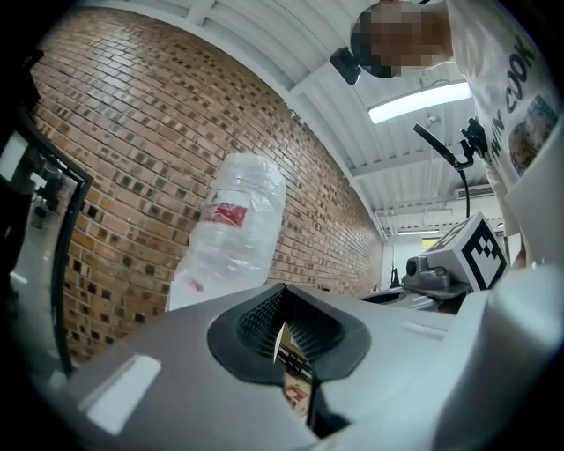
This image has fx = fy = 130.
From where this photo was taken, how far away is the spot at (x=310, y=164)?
Approx. 1.2m.
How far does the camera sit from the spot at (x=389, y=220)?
Approx. 3.0m.
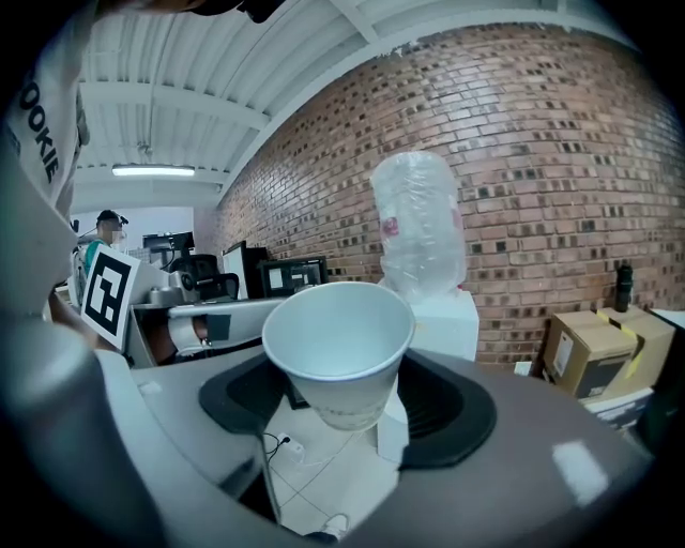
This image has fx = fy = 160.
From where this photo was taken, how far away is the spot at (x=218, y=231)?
Approx. 2.7m.
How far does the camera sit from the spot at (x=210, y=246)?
Approx. 2.9m.
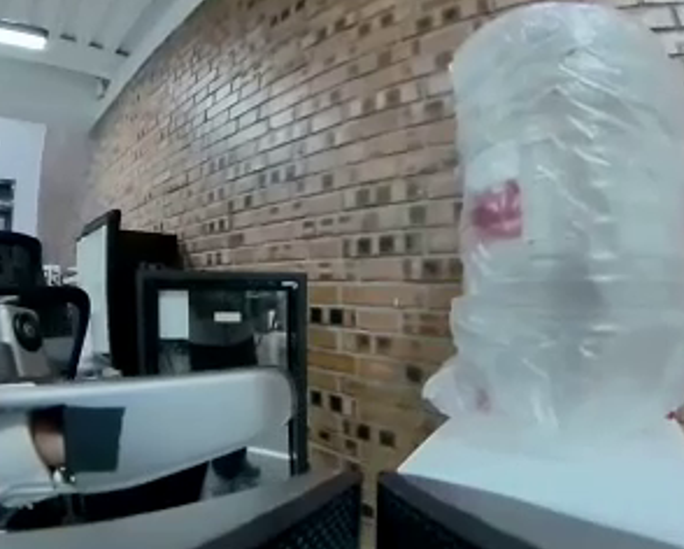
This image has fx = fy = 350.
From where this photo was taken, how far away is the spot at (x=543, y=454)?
Approx. 0.3m.
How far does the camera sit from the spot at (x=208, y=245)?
Approx. 1.3m.
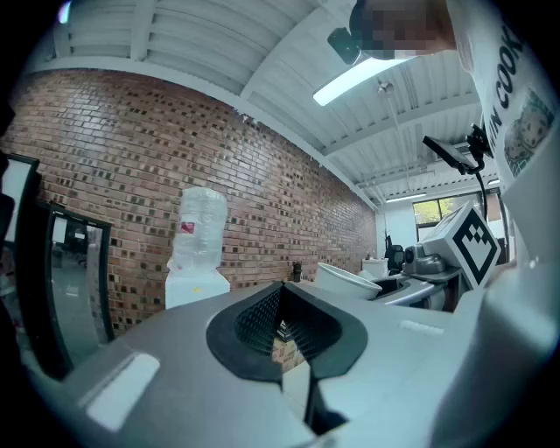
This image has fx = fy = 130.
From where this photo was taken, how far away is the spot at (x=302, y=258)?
Approx. 1.5m.
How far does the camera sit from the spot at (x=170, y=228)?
Approx. 0.7m.
